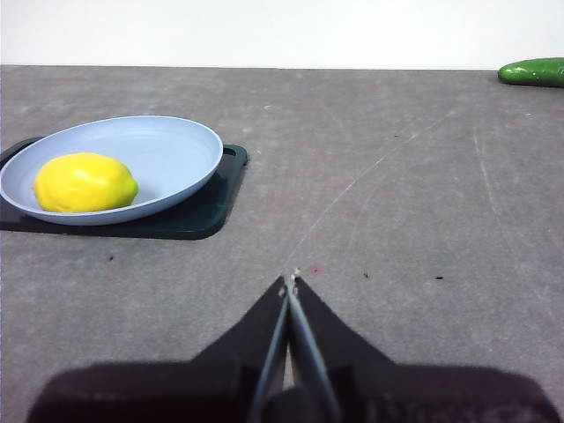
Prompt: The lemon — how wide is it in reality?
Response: about 48 mm

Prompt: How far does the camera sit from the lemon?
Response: about 300 mm

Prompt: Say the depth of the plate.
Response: about 425 mm

